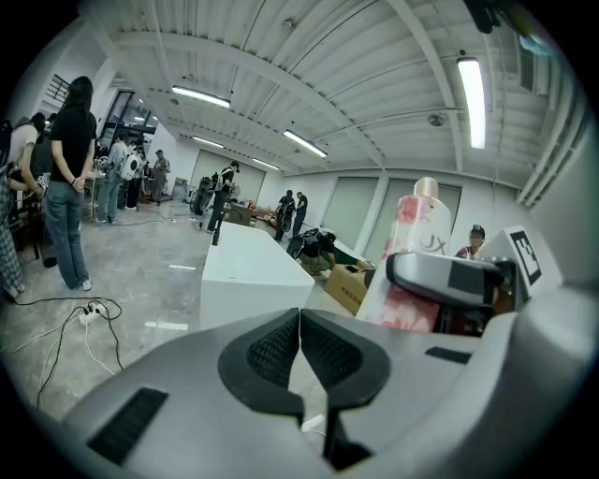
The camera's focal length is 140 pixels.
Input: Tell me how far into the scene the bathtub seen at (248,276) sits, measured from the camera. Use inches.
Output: Roughly 31.7 inches.
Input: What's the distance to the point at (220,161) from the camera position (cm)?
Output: 512.3 centimetres, roughly.
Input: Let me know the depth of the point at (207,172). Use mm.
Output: I'd say 5074 millimetres.
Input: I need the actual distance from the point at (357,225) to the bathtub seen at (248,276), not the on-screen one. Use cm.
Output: roughly 341.8 centimetres
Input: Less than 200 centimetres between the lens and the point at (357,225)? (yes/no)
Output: no
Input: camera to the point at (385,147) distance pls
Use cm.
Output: Roughly 247.5 centimetres from the viewpoint.
